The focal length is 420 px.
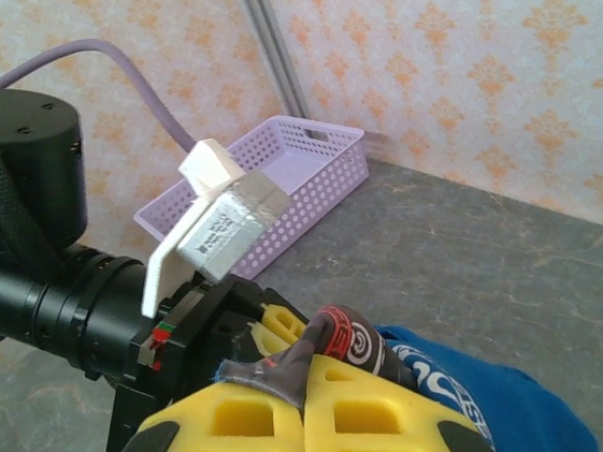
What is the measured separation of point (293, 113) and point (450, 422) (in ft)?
2.735

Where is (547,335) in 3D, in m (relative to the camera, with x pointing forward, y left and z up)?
(0.403, -0.238, -0.106)

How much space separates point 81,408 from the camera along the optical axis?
1.769ft

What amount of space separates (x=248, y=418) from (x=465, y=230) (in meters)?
0.519

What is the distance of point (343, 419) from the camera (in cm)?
7.1

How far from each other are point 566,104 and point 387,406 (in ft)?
1.602

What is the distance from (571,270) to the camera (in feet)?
1.462

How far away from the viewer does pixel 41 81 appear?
60.1cm

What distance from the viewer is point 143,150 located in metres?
0.722

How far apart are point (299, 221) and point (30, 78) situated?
1.425 feet

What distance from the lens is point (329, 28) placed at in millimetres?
661

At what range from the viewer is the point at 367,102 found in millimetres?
701

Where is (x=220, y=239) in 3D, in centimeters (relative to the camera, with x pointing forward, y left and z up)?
(17.7, 3.4, -0.6)

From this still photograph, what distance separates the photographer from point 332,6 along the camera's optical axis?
624mm

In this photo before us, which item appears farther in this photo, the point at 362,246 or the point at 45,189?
the point at 362,246

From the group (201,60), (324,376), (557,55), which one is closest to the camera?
(324,376)

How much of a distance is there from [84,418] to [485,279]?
0.513 meters

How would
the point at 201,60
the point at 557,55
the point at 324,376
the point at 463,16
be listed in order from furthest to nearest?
the point at 201,60, the point at 463,16, the point at 557,55, the point at 324,376

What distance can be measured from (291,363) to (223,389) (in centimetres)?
1.5

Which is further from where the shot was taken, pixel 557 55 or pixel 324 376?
pixel 557 55

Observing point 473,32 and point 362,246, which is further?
point 362,246

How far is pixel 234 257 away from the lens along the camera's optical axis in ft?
0.589

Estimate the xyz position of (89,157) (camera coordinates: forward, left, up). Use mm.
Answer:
(675, 341, 111)
